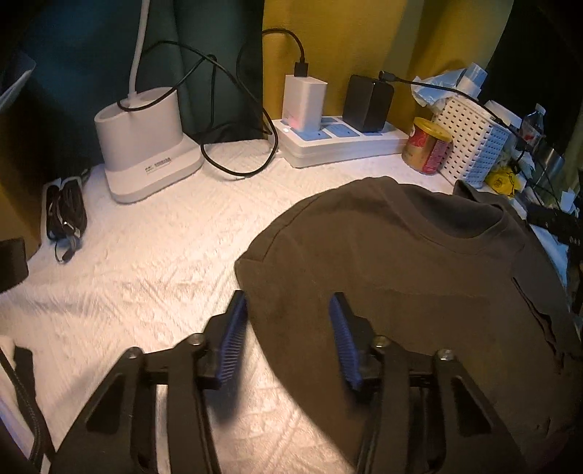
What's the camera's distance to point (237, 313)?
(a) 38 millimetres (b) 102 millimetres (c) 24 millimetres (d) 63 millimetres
b
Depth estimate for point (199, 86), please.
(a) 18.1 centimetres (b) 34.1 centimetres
a
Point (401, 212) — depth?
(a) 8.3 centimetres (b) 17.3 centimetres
b
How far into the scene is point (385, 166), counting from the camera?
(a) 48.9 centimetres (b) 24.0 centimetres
b
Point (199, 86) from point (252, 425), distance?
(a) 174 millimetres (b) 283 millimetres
b
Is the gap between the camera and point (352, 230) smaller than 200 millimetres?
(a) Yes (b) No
a
